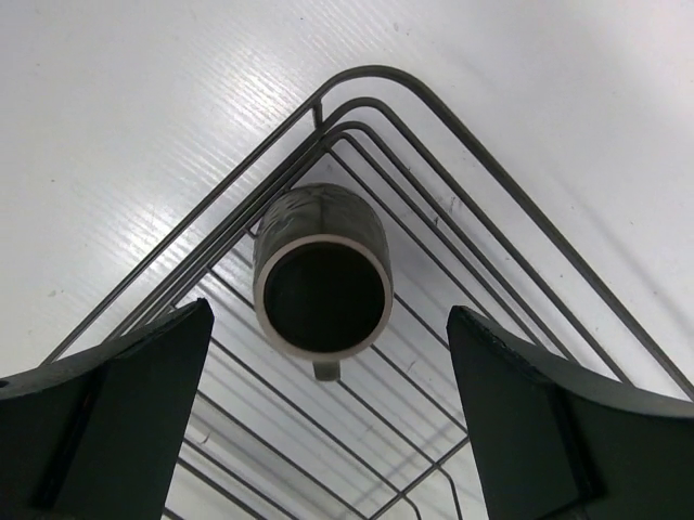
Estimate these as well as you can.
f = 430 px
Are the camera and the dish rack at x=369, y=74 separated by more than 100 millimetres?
Yes
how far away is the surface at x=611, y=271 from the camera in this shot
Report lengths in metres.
0.271 metres
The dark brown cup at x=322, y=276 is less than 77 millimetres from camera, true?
No
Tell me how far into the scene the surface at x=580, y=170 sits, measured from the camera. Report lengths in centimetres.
25.2 centimetres
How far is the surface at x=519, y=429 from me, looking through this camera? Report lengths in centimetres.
9.0 centimetres
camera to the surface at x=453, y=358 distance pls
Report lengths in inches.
5.7 inches
